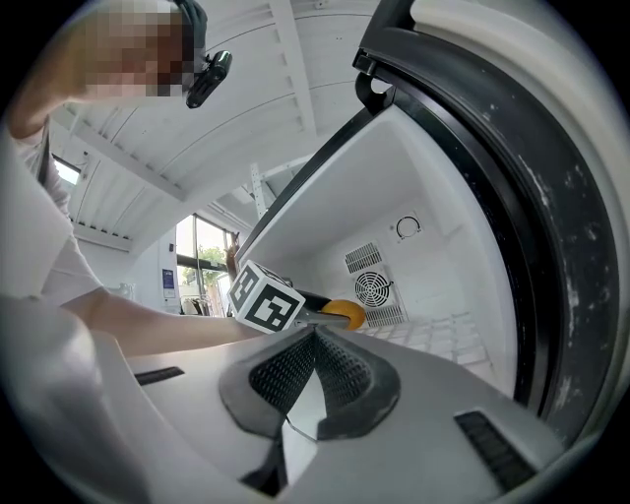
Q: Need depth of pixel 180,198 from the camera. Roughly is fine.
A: 1.5 m
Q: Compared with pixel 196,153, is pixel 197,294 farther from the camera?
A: yes
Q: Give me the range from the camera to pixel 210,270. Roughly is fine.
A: 4.3 m
